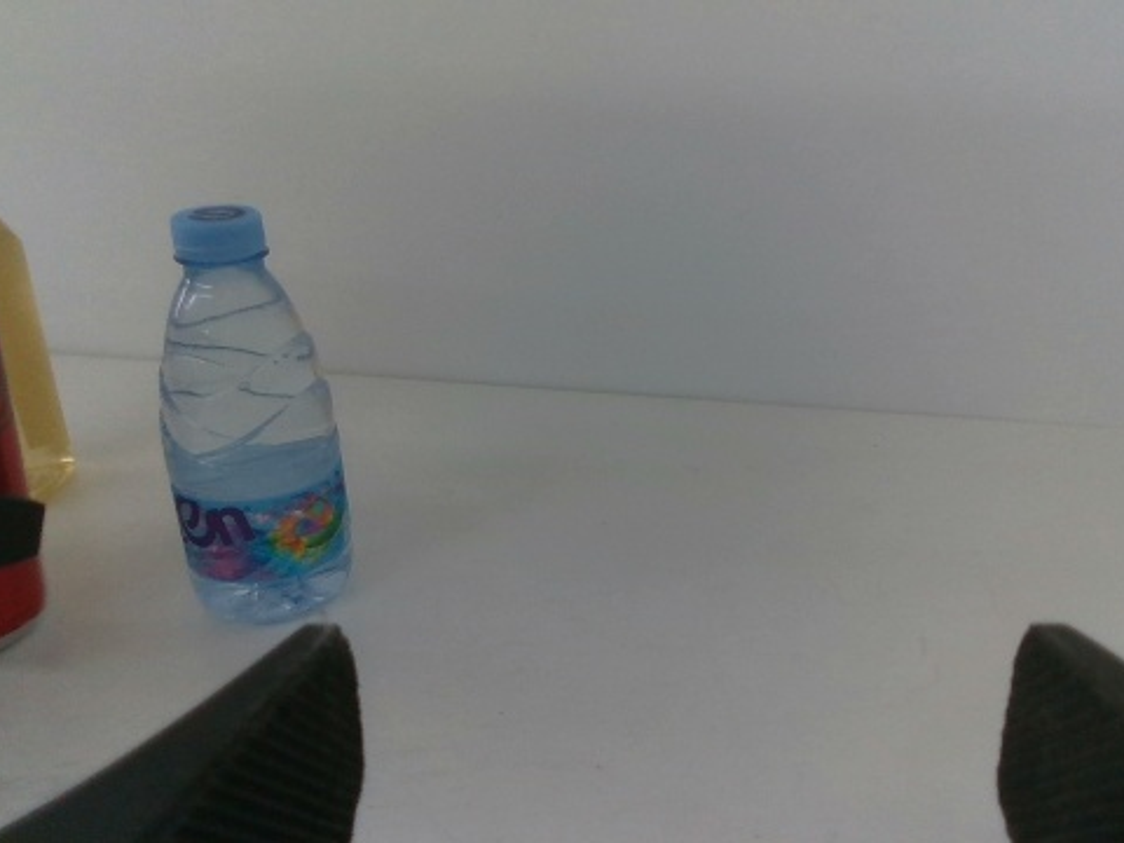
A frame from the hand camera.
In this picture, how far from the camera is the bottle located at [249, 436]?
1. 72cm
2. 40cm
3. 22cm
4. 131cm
2
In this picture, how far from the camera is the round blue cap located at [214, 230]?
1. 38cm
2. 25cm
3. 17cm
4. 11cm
1
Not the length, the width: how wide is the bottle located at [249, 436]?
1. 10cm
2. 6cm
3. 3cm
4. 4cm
2
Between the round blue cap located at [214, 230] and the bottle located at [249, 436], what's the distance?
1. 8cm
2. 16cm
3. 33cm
1
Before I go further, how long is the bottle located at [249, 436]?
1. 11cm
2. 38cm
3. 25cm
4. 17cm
4
